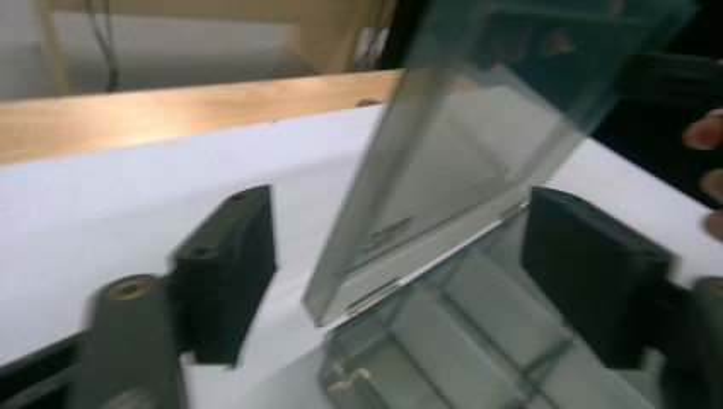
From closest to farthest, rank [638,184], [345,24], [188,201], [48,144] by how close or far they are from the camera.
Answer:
[188,201] → [48,144] → [638,184] → [345,24]

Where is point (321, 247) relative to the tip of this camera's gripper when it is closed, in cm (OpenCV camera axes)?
(-3.4, 2.4, 11.3)

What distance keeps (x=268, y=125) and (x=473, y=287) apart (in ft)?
0.676

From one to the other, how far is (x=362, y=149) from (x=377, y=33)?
1611 millimetres

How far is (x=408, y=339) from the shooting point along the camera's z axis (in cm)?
17.8

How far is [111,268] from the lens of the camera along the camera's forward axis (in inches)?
7.01

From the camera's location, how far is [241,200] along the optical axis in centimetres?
9.4

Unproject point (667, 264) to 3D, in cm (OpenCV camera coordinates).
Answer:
(5.6, 1.1, 6.7)

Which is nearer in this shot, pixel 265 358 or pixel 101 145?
pixel 265 358

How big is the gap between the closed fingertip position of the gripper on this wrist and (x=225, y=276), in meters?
0.054

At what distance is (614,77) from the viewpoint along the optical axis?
0.687ft

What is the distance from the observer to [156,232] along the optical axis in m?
0.200

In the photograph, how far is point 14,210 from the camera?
18.6cm

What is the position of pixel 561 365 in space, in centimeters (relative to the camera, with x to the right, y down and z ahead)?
(9.5, 7.7, 17.5)

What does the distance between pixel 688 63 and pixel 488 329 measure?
0.574ft

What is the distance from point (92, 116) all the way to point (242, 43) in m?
1.961

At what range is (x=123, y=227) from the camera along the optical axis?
0.197 metres

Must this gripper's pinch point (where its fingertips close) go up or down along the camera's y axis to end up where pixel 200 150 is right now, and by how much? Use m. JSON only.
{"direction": "up", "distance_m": 0.040}

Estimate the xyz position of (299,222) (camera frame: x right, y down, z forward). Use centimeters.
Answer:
(-3.9, 1.1, 23.6)

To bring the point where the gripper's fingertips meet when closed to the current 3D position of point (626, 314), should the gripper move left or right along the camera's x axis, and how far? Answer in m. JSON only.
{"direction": "right", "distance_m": 0.041}

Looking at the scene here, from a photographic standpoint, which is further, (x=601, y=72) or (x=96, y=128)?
(x=96, y=128)

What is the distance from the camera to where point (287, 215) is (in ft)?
0.777

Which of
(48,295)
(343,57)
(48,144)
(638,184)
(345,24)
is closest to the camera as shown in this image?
(48,295)

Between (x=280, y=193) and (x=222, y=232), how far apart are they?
6.88 inches

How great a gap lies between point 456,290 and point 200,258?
16.7cm

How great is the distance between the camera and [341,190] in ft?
0.889

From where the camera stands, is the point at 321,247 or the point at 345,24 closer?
the point at 321,247
